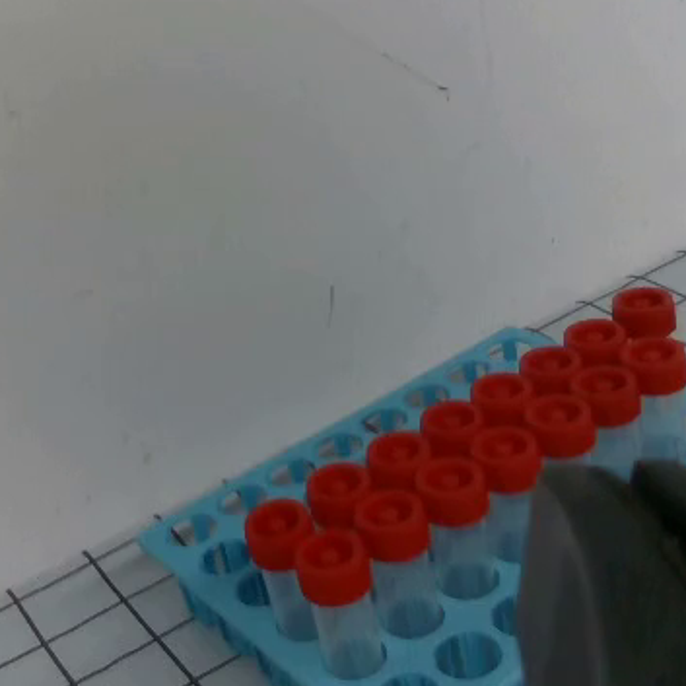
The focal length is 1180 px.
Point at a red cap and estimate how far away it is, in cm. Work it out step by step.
Position in the image: (333, 566)
Opposite edges: (334, 529), (334, 605)
Size in pixels = 605 - 529 = 76 px
Physical size ≈ 3.0 cm
Distance = focal length · physical size / size in pixels = 1180 · 3.0 / 76 = 46.6 cm
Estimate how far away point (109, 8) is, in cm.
63.1
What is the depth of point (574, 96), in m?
0.783
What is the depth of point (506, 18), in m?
0.741
